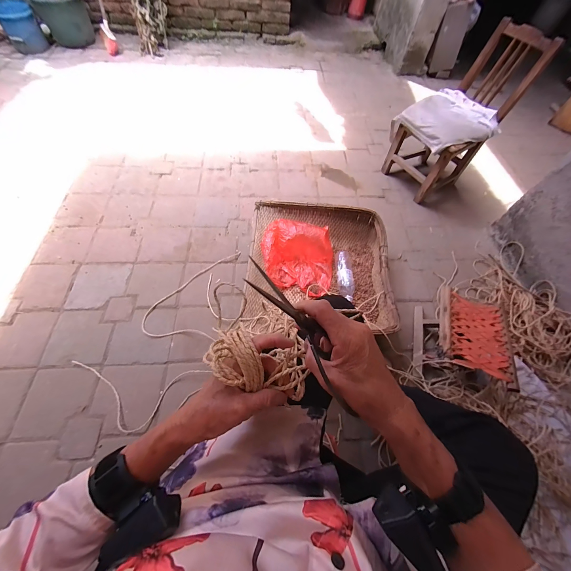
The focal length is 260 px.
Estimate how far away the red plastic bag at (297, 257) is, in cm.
103.4
